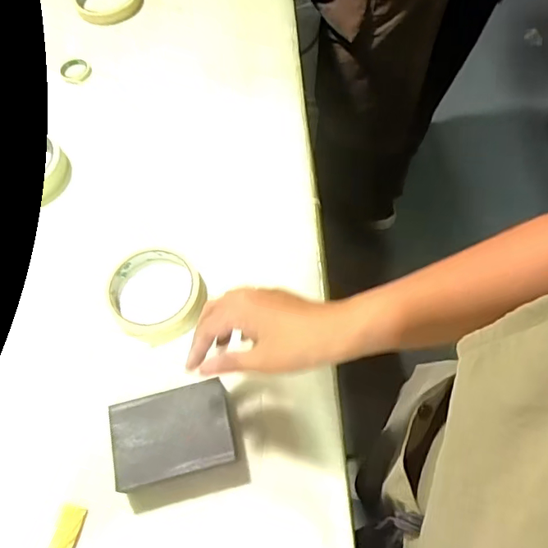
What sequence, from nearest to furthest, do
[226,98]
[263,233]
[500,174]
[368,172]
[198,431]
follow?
[198,431] → [226,98] → [263,233] → [368,172] → [500,174]

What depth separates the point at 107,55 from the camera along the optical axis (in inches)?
25.71

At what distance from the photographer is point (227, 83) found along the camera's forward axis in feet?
2.078

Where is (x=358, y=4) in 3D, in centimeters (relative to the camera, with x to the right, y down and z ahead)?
(12.2, -39.1, 73.6)

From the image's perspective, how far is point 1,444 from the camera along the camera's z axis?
521 millimetres

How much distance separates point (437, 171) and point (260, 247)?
0.852 metres

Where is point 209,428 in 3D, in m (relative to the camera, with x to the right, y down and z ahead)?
(-0.053, 0.126, 0.413)

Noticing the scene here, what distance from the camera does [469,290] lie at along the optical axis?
1.104 ft

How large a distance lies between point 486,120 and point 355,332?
52.66 inches

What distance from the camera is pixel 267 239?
2.406ft

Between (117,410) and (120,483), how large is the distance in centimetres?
5.7

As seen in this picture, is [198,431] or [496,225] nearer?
[198,431]

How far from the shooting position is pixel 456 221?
1365 mm

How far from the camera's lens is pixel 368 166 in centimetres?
108.8

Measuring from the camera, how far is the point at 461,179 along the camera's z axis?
1398 millimetres

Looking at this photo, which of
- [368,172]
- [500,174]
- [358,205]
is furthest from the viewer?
[500,174]

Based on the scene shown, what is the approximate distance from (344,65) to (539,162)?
836mm

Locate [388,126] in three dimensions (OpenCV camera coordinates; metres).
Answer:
(0.211, -0.272, 0.936)

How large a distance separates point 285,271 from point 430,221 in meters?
0.751

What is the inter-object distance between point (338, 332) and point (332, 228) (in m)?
0.993

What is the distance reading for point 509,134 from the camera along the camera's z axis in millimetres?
1447

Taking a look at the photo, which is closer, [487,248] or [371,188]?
[487,248]

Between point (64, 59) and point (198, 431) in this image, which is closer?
point (198, 431)
